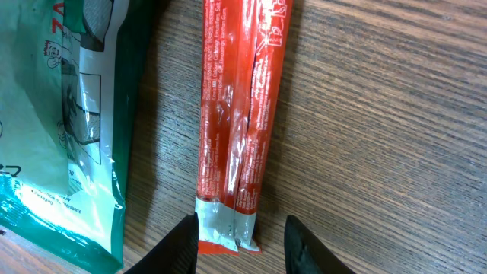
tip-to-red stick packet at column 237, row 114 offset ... Left by 0.1 cm, then up by 4.2 cm, then forward by 0.9 cm.
